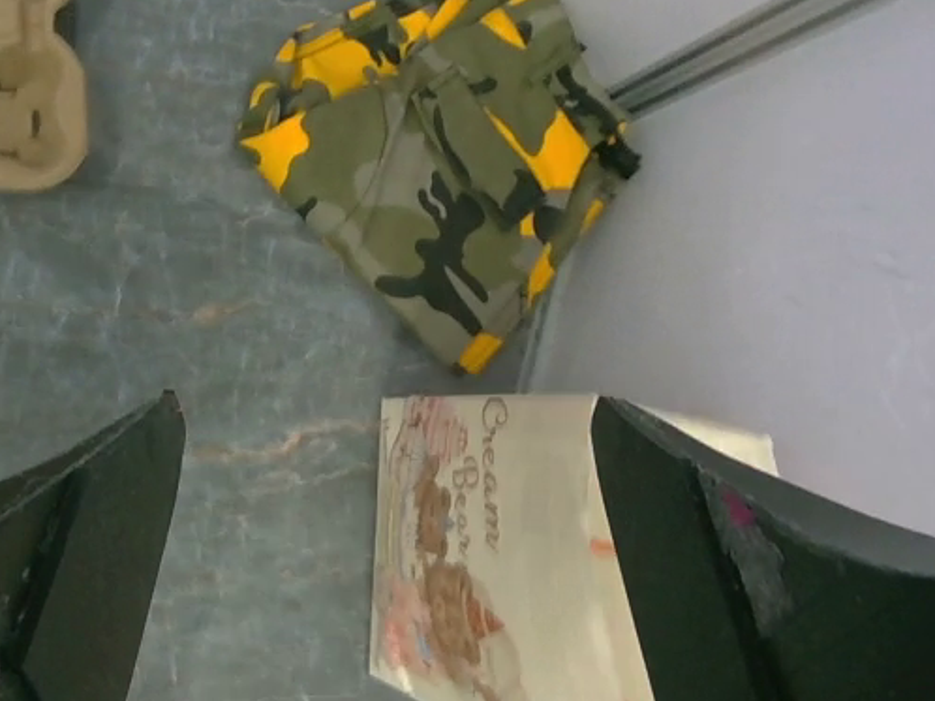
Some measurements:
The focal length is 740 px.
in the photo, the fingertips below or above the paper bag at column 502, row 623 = above
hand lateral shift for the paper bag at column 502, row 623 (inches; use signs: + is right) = +2
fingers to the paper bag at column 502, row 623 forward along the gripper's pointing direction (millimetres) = 47
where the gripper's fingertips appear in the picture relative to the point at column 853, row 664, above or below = above
